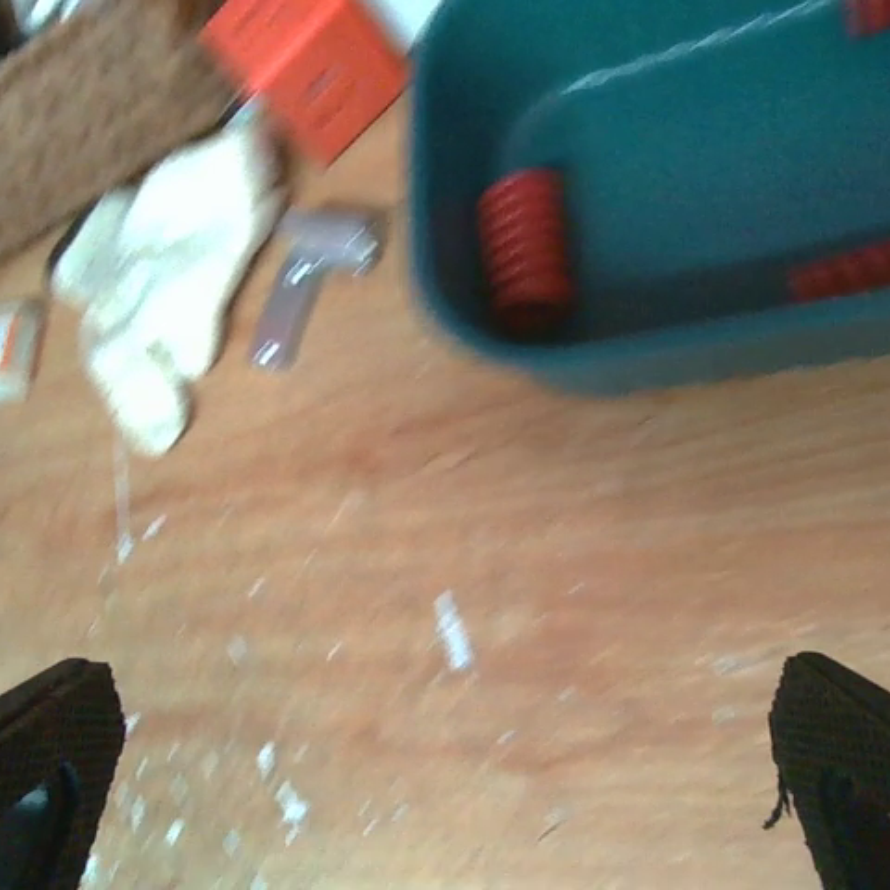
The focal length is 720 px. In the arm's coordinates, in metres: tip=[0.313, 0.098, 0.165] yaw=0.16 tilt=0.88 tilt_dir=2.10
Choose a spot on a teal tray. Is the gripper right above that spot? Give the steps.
Teal tray: pixel (666, 351)
Going straight down, the gripper lands at: (646, 690)
Offset right in the image ≈ 0.023 m
Offset up in the image ≈ 0.086 m
Image right, in the arm's axes = (cos(yaw), sin(yaw)) = (cos(0.16), sin(0.16)) = (0.987, 0.159)
Image up, in the arm's axes = (-sin(yaw), cos(yaw)) = (-0.159, 0.987)
Move = offset right · image right + offset up · image up = 0.023 · (0.987, 0.159) + 0.086 · (-0.159, 0.987) = (0.009, 0.089) m
New position = tip + move = (0.313, 0.098) + (0.009, 0.089) = (0.322, 0.187) m
Length of the move = √(0.009² + 0.089²) = 0.089 m
Lined up (within 0.02 m)? 0.089 ≥ 0.02, so no
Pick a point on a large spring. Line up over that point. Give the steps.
Large spring: pixel (523, 241)
Going straight down, the gripper lands at: (646, 690)
Offset right in the image ≈ -0.023 m
Offset up in the image ≈ 0.151 m
Image right, in the arm's axes = (cos(yaw), sin(yaw)) = (cos(0.16), sin(0.16)) = (0.987, 0.159)
Image up, in the arm's axes = (-sin(yaw), cos(yaw)) = (-0.159, 0.987)
Move = offset right · image right + offset up · image up = -0.023 · (0.987, 0.159) + 0.151 · (-0.159, 0.987) = (-0.047, 0.145) m
New position = tip + move = (0.313, 0.098) + (-0.047, 0.145) = (0.266, 0.243) m
Length of the move = √((-0.047)² + 0.145²) = 0.152 m
Lined up already (within 0.02 m)? 0.152 ≥ 0.02, so no
